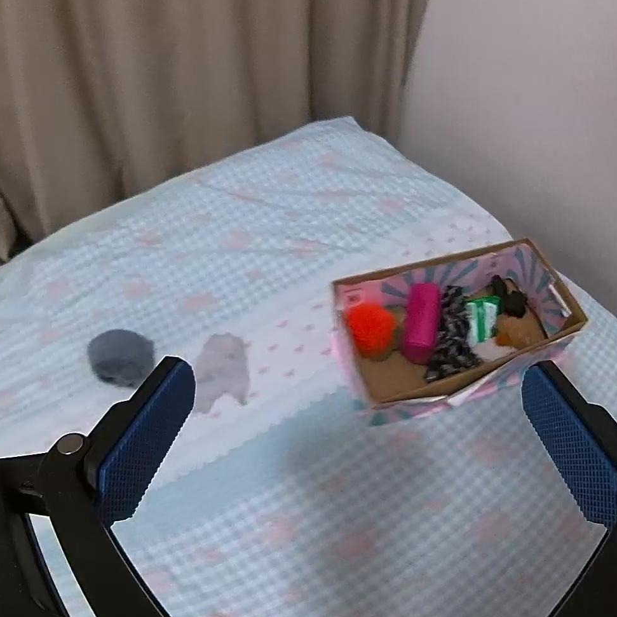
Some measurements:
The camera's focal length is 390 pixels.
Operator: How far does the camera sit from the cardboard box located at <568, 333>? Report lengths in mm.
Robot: Estimated at 452 millimetres.
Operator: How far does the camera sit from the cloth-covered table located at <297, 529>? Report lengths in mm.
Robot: Estimated at 371 millimetres.
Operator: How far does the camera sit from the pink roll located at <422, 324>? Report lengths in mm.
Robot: Estimated at 494 millimetres.
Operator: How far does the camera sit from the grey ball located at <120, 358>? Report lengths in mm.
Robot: Estimated at 432 millimetres.
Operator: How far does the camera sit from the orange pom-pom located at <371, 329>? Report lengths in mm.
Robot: Estimated at 493 millimetres.
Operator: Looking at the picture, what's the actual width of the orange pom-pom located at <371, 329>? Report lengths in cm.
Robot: Best guess: 6.4 centimetres.
